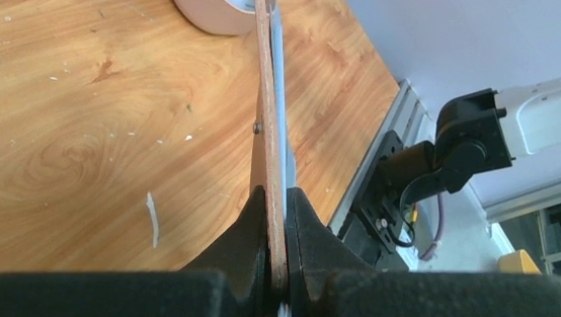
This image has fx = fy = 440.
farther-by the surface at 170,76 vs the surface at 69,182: 3.5 in
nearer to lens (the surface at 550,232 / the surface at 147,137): the surface at 147,137
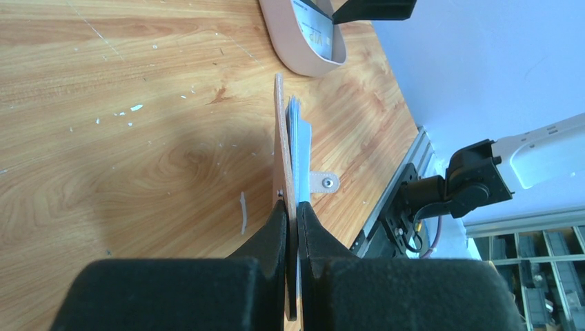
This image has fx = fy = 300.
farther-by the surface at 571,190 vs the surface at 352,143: 8.4 in
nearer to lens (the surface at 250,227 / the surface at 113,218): the surface at 113,218
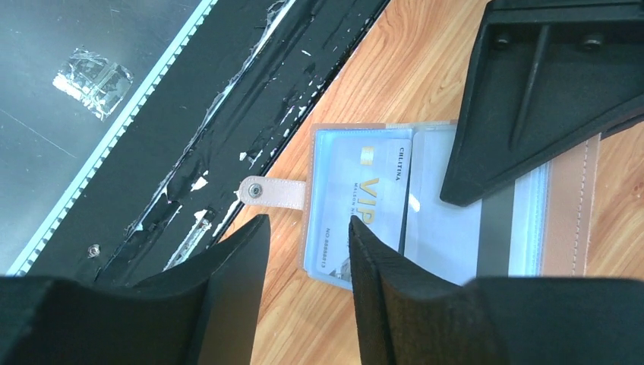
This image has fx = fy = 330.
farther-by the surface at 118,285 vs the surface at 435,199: 4.7 in
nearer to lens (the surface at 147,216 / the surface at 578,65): the surface at 578,65
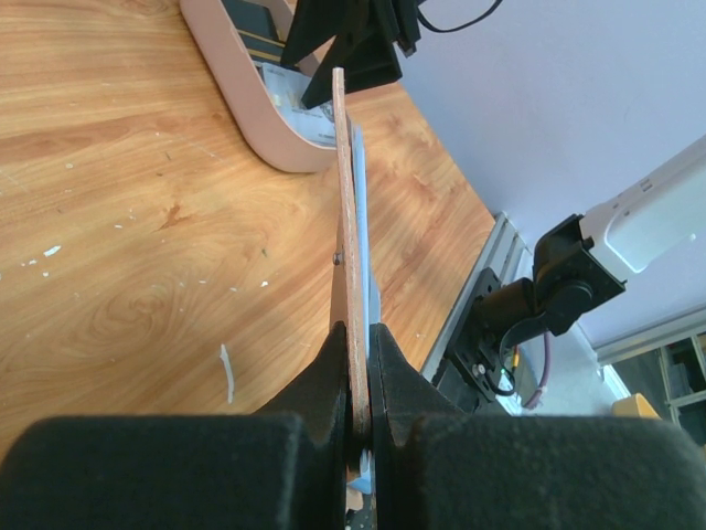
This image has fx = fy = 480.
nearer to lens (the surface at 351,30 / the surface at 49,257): the surface at 49,257
